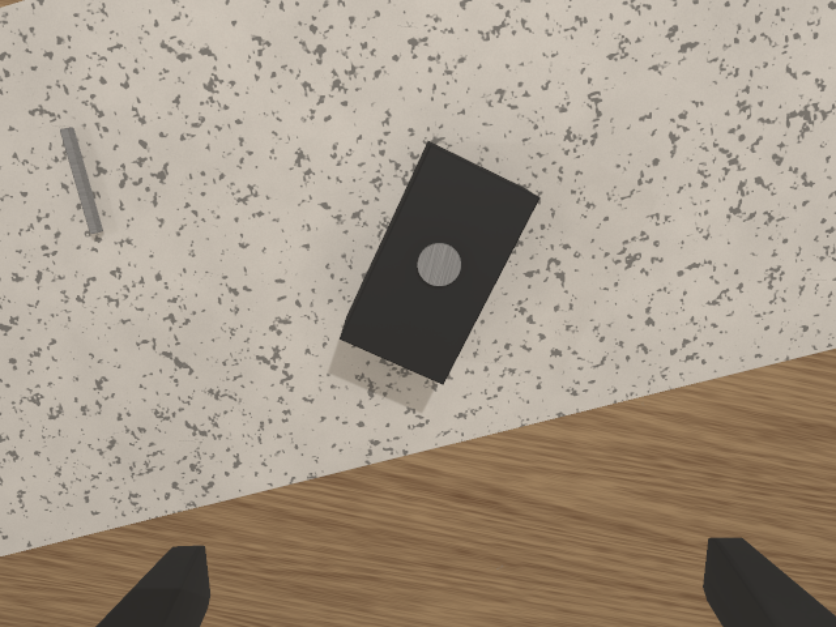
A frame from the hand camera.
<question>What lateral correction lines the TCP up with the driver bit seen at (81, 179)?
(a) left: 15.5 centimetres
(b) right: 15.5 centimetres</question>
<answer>a</answer>
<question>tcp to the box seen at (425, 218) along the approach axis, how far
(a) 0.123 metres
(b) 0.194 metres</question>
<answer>b</answer>
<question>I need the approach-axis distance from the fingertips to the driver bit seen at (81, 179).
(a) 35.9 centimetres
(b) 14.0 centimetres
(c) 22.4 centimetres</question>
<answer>c</answer>
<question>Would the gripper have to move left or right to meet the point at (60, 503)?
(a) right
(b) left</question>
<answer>b</answer>
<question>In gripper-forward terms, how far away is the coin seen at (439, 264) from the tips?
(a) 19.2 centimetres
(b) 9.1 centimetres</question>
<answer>a</answer>
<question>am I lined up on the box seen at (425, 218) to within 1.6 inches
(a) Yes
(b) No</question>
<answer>a</answer>
